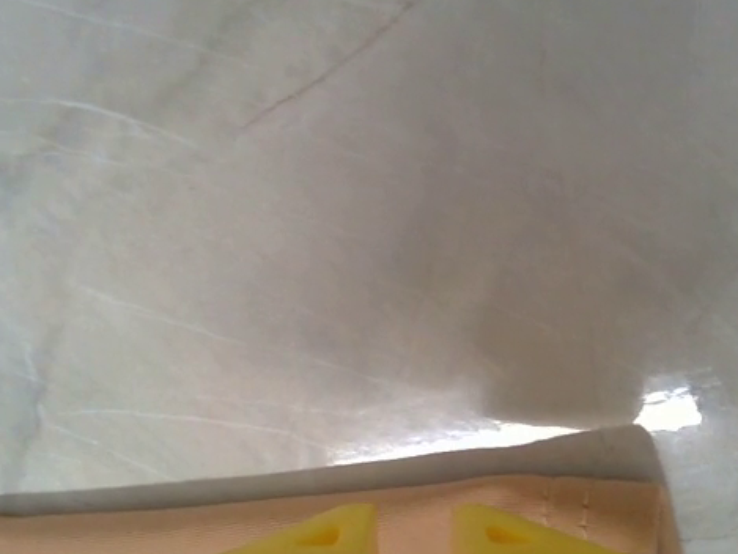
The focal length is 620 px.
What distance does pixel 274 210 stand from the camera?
3.94 inches

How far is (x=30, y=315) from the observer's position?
0.406 ft

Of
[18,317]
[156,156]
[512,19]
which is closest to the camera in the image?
[512,19]

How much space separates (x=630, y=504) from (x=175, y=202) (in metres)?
0.09

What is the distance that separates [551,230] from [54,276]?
3.57 inches

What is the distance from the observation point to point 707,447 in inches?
3.69

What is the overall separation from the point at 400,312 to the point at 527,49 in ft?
0.14

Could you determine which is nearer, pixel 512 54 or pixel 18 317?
pixel 512 54

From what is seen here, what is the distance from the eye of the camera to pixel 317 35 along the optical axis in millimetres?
88

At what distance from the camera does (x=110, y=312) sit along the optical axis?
0.12 metres

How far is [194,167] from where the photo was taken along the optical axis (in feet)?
0.33

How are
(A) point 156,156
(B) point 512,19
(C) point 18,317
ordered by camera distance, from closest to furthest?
1. (B) point 512,19
2. (A) point 156,156
3. (C) point 18,317

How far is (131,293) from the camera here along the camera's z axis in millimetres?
115

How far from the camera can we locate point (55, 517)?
14.5 cm

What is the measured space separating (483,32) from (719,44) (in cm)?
2.9

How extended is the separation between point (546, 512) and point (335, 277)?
0.178 feet

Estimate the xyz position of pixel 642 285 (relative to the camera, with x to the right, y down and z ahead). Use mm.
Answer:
(40, 1, 87)

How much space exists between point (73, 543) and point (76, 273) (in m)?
0.07

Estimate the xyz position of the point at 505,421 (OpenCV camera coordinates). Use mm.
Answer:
(23, 24, 102)

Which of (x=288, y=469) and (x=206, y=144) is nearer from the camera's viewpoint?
(x=206, y=144)

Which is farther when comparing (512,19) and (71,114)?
(71,114)

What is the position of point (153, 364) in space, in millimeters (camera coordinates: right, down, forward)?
(-41, 17, 120)

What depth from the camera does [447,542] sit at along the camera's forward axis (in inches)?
4.45
